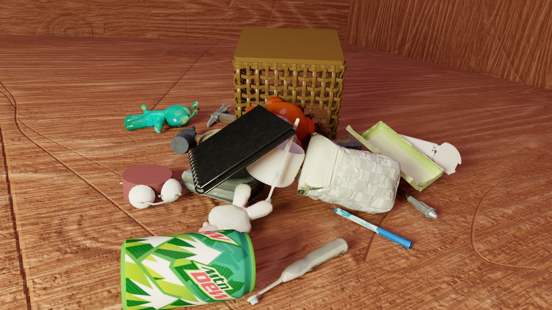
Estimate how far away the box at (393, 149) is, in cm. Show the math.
Edge pixels: (348, 125), (424, 189)
Physical size ≈ 20.8 cm
Size in the image = √((424 - 348)² + (189 - 125)²) = 99 px
Focal length ≈ 400 px
Depth = focal length · physical size / size in the image = 400 · 20.8 / 99 = 84.0 cm
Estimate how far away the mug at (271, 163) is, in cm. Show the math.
Edge pixels: (257, 180), (303, 149)
Physical size ≈ 9.8 cm
Size in the image = √((303 - 257)² + (180 - 149)²) = 55 px
Depth = focal length · physical size / size in the image = 400 · 9.8 / 55 = 71.3 cm
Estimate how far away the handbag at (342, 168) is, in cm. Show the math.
Edge pixels: (303, 162), (396, 193)
Physical size ≈ 17.6 cm
Size in the image = √((396 - 303)² + (193 - 162)²) = 98 px
Depth = focal length · physical size / size in the image = 400 · 17.6 / 98 = 71.8 cm
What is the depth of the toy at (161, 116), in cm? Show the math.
Edge pixels: (124, 119), (195, 114)
Physical size ≈ 18.3 cm
Size in the image = √((195 - 124)² + (119 - 114)²) = 71 px
Depth = focal length · physical size / size in the image = 400 · 18.3 / 71 = 103.1 cm
